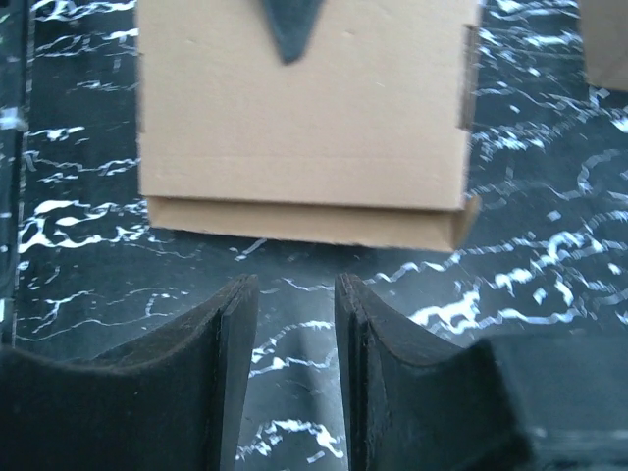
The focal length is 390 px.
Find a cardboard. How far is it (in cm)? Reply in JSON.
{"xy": [602, 17], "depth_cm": 34.7}
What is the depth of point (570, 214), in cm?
31.0
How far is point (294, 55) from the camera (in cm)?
21.0
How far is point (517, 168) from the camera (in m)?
0.321
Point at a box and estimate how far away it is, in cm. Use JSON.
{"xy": [339, 146], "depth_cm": 21.3}
